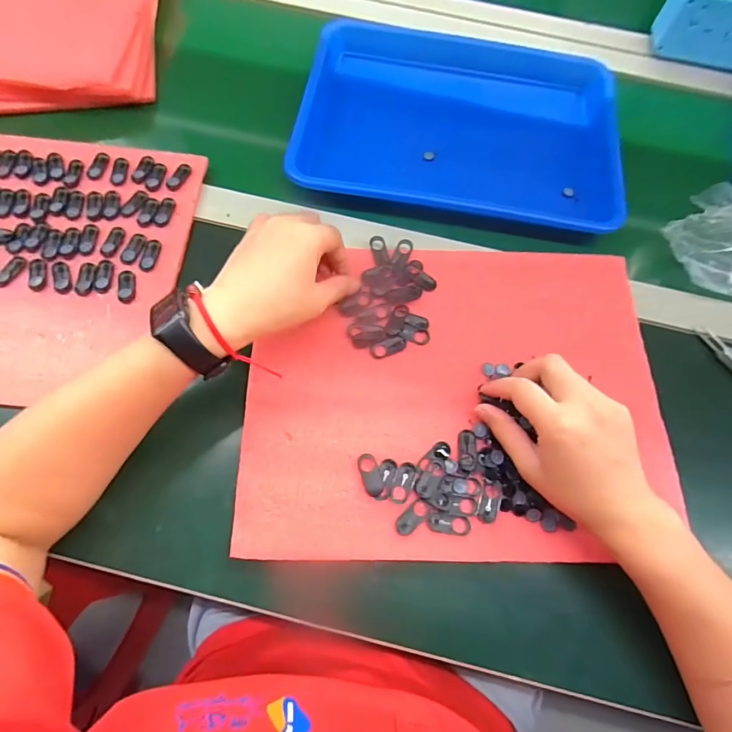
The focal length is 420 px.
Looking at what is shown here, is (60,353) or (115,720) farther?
(60,353)

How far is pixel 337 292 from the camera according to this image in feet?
1.084

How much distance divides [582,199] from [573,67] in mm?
187

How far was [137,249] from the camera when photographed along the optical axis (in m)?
0.376

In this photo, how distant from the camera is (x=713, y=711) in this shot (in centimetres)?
26.3

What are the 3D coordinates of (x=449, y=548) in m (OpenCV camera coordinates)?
(0.061, 0.132, 0.301)

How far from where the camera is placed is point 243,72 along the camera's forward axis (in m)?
0.785

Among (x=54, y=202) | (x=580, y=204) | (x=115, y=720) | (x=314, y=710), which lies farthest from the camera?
(x=580, y=204)

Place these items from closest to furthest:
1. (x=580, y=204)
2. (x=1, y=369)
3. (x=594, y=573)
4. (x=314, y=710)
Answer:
(x=314, y=710), (x=594, y=573), (x=1, y=369), (x=580, y=204)

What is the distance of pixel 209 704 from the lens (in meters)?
0.225

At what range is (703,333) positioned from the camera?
0.383 m

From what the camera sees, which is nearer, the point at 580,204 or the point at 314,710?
the point at 314,710

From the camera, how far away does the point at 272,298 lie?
10.98 inches

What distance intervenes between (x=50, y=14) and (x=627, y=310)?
743mm

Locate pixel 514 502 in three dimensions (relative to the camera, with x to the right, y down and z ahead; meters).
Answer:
(0.112, 0.103, 0.315)

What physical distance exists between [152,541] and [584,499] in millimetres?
302

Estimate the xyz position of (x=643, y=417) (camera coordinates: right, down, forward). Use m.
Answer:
(0.233, 0.043, 0.351)

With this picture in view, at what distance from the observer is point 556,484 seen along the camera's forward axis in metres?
0.278

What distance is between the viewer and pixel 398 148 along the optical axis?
50.6 centimetres

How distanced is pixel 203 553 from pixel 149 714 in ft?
0.349

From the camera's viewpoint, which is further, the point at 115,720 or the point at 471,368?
the point at 471,368

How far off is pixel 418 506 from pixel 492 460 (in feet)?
0.217

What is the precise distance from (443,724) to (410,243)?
14.17 inches
